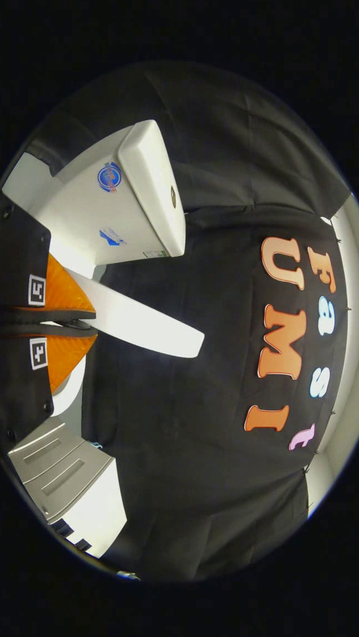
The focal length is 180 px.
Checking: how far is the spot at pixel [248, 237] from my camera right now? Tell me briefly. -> Roughly 102 cm.
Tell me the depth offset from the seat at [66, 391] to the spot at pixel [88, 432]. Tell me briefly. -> The spot at pixel [88, 432] is 68 cm farther back.
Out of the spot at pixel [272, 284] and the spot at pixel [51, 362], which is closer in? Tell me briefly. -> That's the spot at pixel [51, 362].
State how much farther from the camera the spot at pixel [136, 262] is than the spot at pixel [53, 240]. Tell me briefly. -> By about 83 cm.
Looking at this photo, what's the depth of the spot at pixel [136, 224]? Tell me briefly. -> Estimated at 34 cm.
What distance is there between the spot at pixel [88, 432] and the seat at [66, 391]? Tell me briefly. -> Approximately 111 cm.
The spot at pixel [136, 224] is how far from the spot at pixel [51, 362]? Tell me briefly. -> The distance is about 35 cm.
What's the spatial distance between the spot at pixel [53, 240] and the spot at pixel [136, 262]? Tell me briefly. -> Approximately 85 cm.
